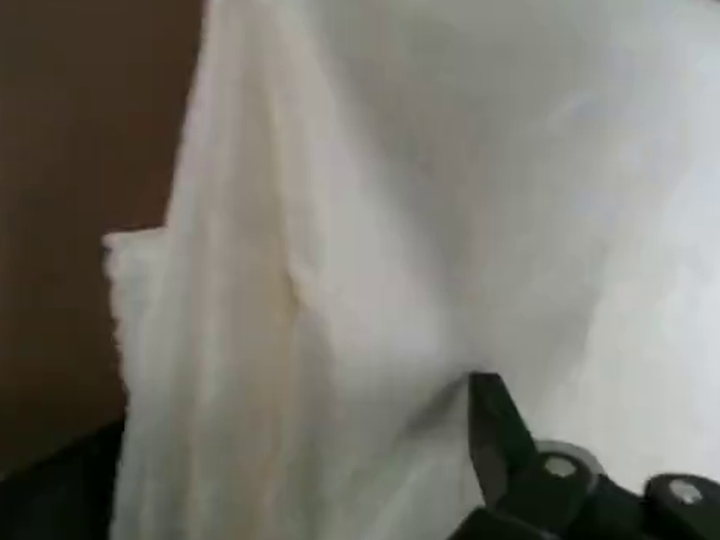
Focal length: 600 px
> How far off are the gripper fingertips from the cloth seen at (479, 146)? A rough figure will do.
roughly 3 inches
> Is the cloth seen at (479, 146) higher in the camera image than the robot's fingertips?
yes
